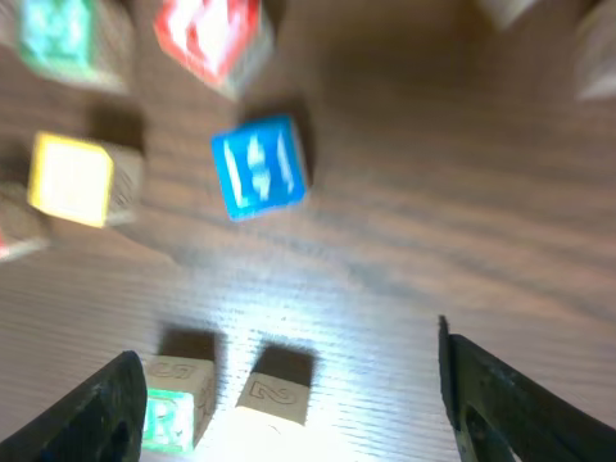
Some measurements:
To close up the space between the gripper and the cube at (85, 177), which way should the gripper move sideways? left
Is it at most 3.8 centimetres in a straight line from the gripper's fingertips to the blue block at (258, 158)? Nope.
